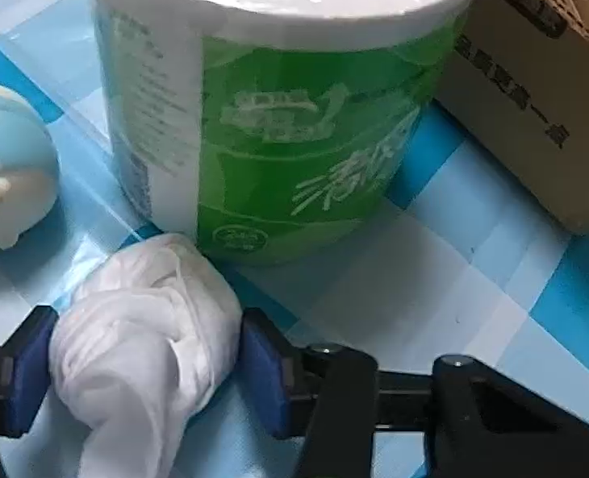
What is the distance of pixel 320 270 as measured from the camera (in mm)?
184

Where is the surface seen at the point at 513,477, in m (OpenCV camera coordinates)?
(0.028, 0.029, 0.066)

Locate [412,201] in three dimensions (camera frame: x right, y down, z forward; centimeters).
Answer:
(4.0, -1.2, 20.2)

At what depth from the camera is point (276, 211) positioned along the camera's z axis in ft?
0.504

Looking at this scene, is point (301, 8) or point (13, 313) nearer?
point (301, 8)

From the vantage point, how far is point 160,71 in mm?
119

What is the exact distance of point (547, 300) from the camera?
19.2 cm

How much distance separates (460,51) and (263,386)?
0.136 m

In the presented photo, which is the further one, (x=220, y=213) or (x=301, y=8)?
(x=220, y=213)

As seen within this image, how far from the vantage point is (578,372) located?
0.593 feet

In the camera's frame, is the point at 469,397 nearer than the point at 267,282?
Yes

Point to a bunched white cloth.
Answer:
[149,347]

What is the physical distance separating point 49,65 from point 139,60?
0.112 meters

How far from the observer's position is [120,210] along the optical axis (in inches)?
7.28

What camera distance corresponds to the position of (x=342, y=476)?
0.219 feet

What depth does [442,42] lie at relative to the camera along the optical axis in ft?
0.402

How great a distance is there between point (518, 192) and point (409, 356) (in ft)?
0.256

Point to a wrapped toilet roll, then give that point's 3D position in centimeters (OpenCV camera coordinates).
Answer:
(278, 40), at (-0.2, -3.5, 10.3)
